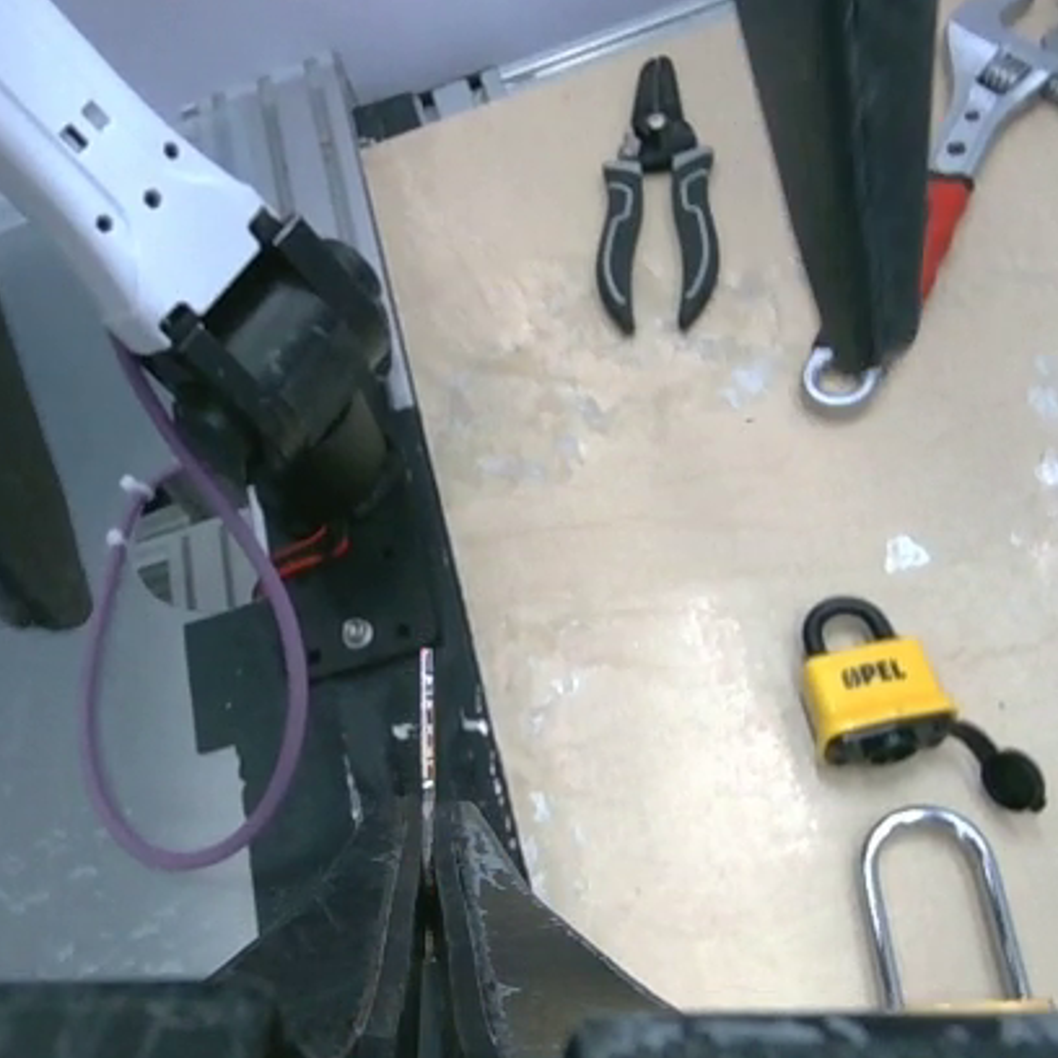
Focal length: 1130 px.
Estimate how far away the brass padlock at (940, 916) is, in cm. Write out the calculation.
Physical span ≈ 4.8 cm
Edges: (870, 930), (1008, 903)
Span in the image = √((1008 - 870)² + (930 - 903)²) = 141 px
Depth = focal length · physical span / span in the image = 1130 · 4.8 / 141 = 38.5 cm
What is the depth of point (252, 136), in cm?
64.9
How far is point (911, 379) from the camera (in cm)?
48.6
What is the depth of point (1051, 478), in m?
0.452
